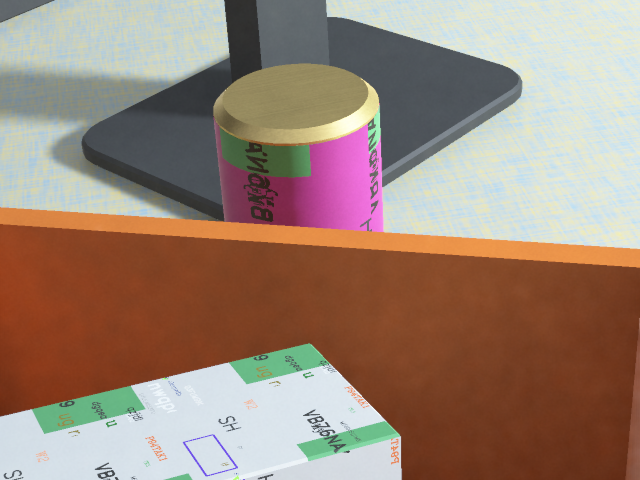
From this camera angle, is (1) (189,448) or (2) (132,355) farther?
(2) (132,355)

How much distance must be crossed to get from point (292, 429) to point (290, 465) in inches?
0.67

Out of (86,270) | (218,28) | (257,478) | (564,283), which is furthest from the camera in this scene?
(218,28)

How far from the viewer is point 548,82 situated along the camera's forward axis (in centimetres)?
81.0

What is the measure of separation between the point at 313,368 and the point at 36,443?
3.30 inches

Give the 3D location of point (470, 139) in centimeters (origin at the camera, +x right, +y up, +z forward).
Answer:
(8.3, 5.6, 75.6)

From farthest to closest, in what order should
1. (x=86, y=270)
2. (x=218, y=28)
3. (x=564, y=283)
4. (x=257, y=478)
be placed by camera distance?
(x=218, y=28)
(x=86, y=270)
(x=564, y=283)
(x=257, y=478)

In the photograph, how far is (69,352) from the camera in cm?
49.7

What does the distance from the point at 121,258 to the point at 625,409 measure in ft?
0.586

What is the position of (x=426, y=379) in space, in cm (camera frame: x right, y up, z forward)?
(3.7, -4.8, 47.0)

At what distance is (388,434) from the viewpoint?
36.8 cm

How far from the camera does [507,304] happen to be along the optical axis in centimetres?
44.6

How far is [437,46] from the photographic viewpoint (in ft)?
2.748

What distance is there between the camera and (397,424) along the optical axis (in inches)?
19.02

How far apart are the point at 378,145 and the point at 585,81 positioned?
0.304 metres

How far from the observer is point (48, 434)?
37.4cm

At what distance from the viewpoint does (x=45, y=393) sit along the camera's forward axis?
1.675 ft

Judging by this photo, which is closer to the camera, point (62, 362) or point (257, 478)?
point (257, 478)

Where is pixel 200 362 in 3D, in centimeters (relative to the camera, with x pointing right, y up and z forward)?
(-4.3, -4.4, 48.7)

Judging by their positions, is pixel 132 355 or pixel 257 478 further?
pixel 132 355

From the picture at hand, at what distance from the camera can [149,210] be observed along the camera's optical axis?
2.327ft

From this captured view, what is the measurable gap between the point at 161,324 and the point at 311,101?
112mm

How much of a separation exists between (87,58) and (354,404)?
0.542 meters
